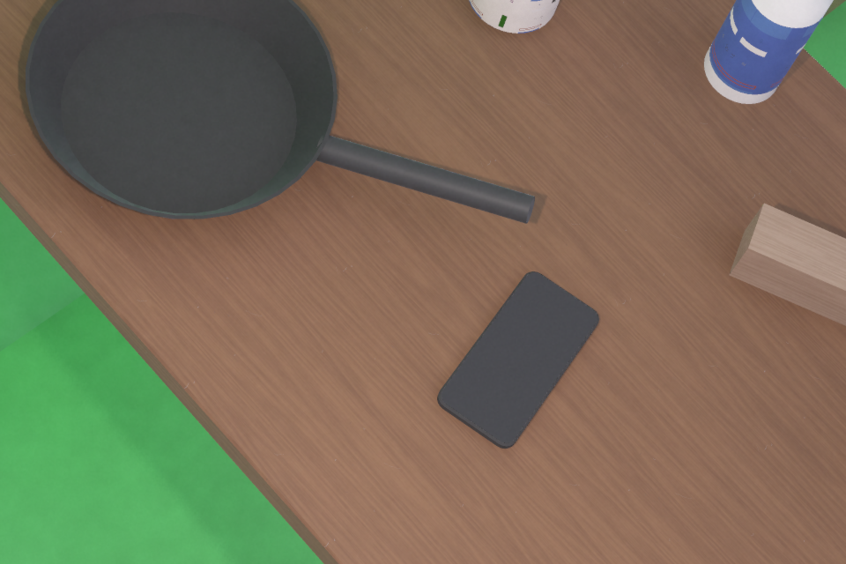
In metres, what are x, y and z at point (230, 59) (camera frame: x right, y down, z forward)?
(-0.155, -0.180, 1.535)

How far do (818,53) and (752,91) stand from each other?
127.5cm

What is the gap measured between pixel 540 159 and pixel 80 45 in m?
0.380

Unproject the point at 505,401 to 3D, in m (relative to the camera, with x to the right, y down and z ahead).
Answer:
(0.062, 0.090, 1.438)

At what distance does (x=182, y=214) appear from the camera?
1434 mm

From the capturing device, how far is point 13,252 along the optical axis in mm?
2173

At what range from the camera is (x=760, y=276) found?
1.517 meters

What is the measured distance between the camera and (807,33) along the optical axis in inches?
60.11

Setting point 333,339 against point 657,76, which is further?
point 657,76

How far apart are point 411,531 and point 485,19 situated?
0.455m

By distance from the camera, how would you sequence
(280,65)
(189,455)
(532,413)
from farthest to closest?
(189,455) → (280,65) → (532,413)

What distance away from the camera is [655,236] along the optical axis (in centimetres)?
153.7

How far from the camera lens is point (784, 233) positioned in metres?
1.504

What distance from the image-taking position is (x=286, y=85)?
1.533 metres

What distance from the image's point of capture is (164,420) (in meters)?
2.375

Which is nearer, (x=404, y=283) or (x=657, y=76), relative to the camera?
(x=404, y=283)

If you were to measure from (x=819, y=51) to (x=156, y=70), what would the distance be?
153.9 cm
